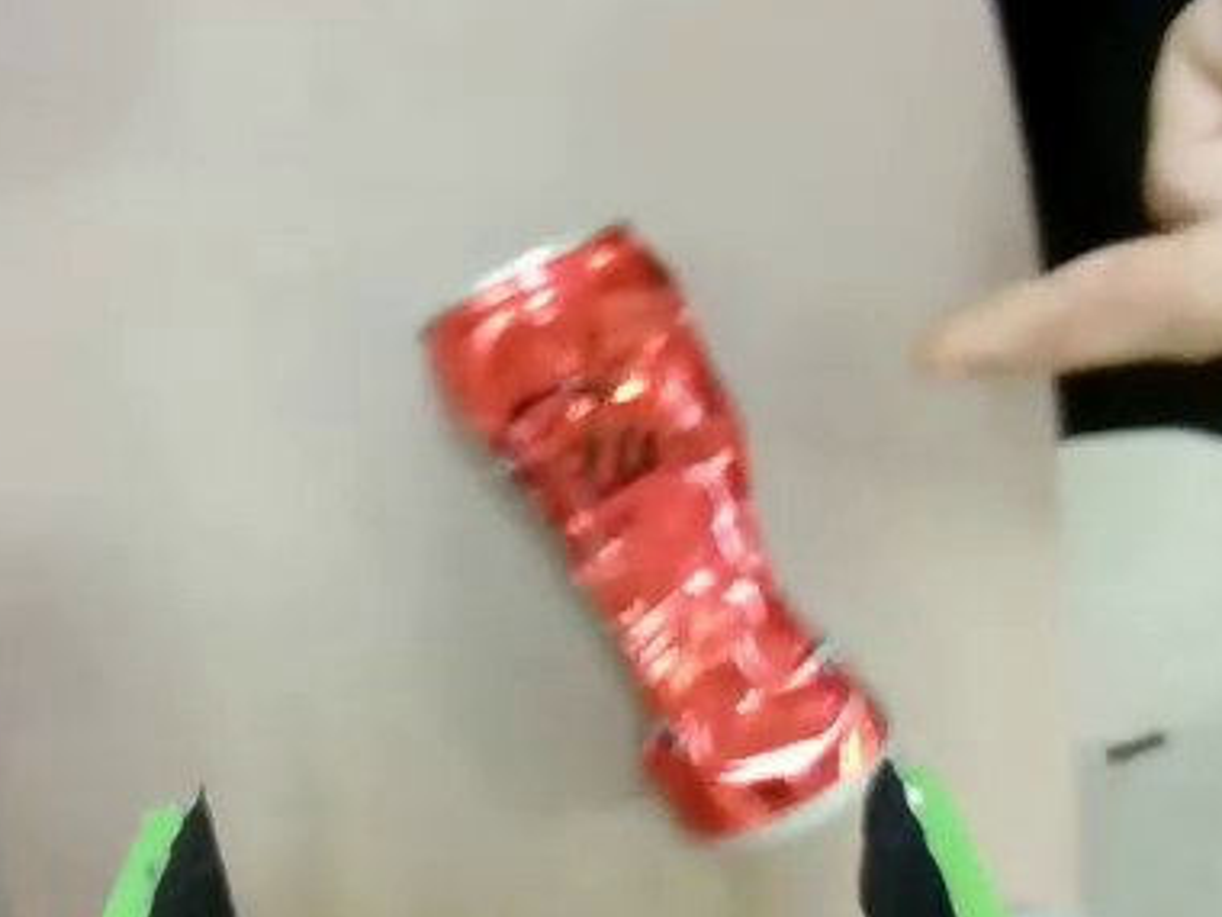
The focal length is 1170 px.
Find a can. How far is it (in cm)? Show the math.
Location: (651, 532)
Endpoints: (518, 261), (796, 816)
Apparent size = √((796 - 518)² + (816 - 261)²) = 621 px
Physical size ≈ 12.0 cm
Distance = focal length · physical size / apparent size = 1170 · 12.0 / 621 = 22.6 cm
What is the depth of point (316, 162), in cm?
26.5
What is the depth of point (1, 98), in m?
0.257
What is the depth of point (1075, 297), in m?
0.178
